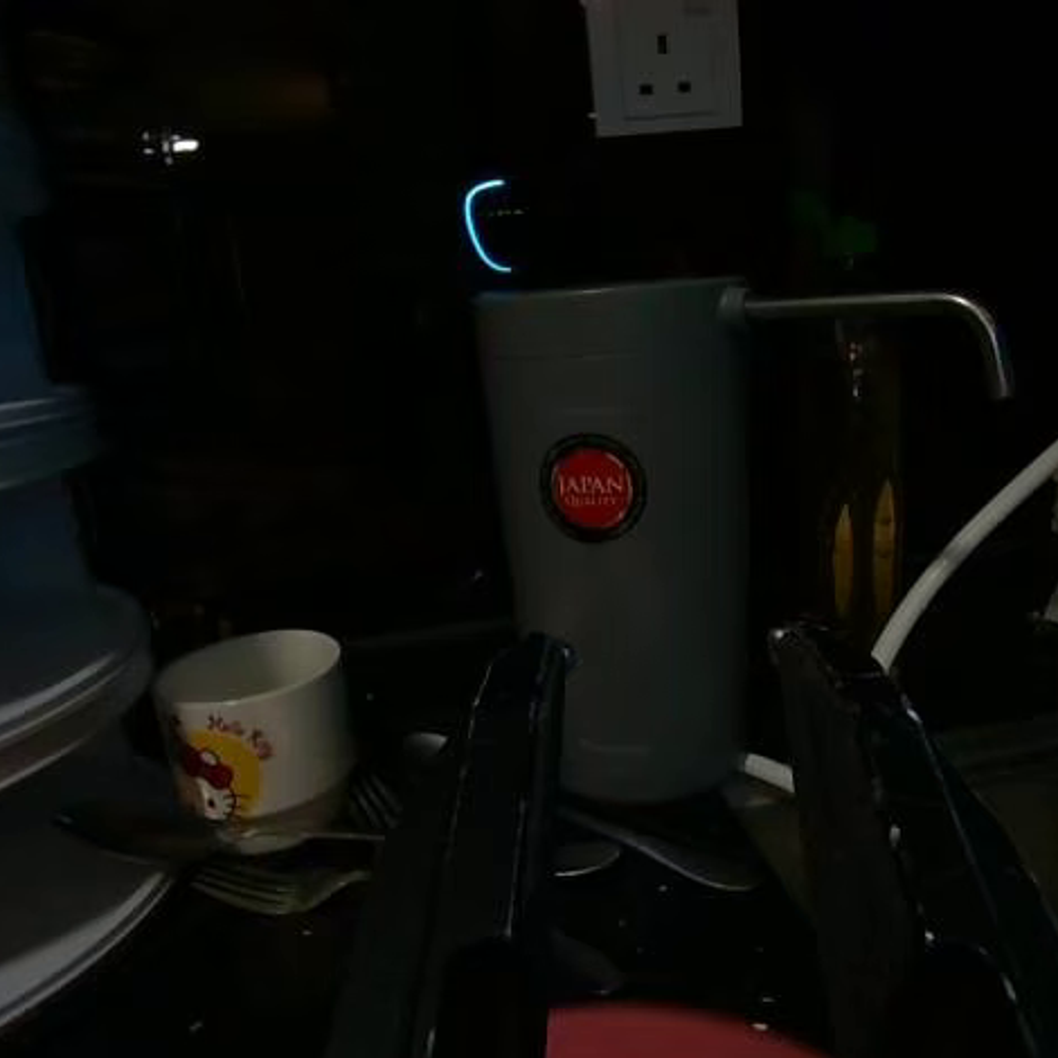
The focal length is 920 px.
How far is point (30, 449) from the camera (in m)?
0.32
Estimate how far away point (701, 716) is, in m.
0.43
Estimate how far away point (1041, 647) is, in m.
0.56
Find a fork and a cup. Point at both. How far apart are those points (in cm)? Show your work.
Fork: pixel (248, 888), depth ≈ 38.4 cm
Cup: pixel (253, 707), depth ≈ 38.7 cm
Gap in the image plane ≈ 7.5 cm
Depth gap = 38.7 - 38.4 = 0.3 cm
Total distance = sqrt(gap in the image plane^2 + depth gap^2) = sqrt(7.5^2 + 0.3^2) = 7.5 cm
